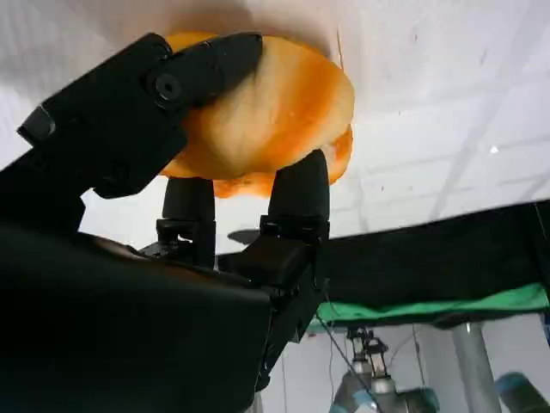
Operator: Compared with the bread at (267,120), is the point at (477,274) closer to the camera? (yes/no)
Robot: No.
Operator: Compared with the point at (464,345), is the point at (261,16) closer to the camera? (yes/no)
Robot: Yes.
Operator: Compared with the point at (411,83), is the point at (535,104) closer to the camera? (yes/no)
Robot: No.
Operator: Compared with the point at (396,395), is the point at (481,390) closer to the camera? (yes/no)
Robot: No.
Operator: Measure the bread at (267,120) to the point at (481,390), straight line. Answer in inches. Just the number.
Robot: 68.1
